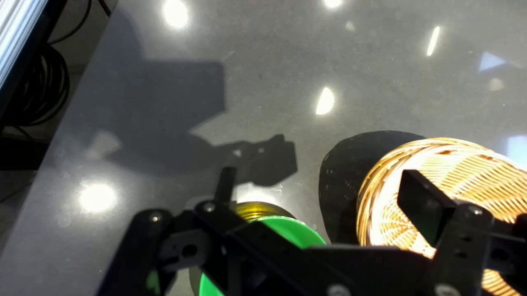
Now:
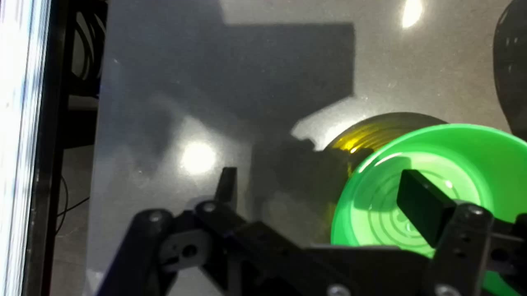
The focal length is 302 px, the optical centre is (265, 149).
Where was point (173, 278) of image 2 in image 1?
on the gripper
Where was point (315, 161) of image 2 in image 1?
hidden
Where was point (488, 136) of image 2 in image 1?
[301, 224]
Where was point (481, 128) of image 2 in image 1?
[296, 219]
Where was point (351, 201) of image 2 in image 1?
hidden
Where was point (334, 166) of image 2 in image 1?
hidden
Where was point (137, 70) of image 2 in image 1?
[86, 135]
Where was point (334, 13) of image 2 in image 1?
[234, 130]
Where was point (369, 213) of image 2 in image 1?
hidden
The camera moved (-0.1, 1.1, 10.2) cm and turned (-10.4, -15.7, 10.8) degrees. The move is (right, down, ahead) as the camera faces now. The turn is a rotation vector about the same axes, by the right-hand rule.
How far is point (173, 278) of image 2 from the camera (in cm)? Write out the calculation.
Match in image 1: it moves with the camera, so can't triangulate
Estimated depth ≈ 11.1 cm
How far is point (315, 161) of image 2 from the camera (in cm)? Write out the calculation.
Match in image 1: hidden, so can't triangulate
Estimated depth ≈ 20.6 cm
